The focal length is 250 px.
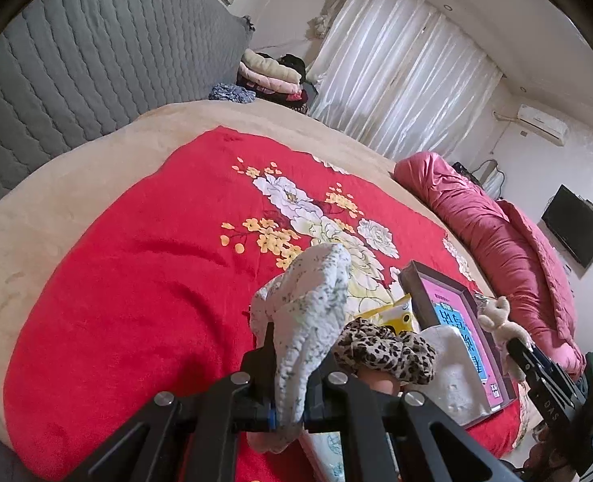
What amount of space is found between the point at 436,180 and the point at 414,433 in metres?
1.25

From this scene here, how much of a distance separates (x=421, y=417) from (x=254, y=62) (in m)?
1.95

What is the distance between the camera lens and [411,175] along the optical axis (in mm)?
1116

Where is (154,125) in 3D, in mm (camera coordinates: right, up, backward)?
(-351, 301, -502)

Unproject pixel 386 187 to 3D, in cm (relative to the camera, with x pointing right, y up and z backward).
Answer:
(35.6, 21.7, -92.9)

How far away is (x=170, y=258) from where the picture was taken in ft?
0.76

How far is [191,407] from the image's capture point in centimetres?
6.0

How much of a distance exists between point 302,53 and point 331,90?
0.53 metres

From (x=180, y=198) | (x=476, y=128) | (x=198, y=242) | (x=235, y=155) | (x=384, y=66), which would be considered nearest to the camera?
(x=198, y=242)

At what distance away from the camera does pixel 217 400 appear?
6.1cm

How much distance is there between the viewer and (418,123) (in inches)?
99.11

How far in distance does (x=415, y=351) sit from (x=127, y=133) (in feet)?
2.06

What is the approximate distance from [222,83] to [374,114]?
1.92 metres

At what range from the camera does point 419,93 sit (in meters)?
2.28

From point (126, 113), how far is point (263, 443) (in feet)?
2.37

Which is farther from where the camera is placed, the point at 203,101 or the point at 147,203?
the point at 203,101

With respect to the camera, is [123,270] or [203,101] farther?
[203,101]

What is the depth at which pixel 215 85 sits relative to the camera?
42.42 inches

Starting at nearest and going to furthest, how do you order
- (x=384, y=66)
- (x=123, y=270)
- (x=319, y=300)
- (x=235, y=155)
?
(x=319, y=300)
(x=123, y=270)
(x=235, y=155)
(x=384, y=66)

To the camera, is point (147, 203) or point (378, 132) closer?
point (147, 203)

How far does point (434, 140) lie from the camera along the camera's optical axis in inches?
103.81

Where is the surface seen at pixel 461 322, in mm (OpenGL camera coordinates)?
(334, -154, -397)

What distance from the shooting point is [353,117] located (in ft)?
8.28
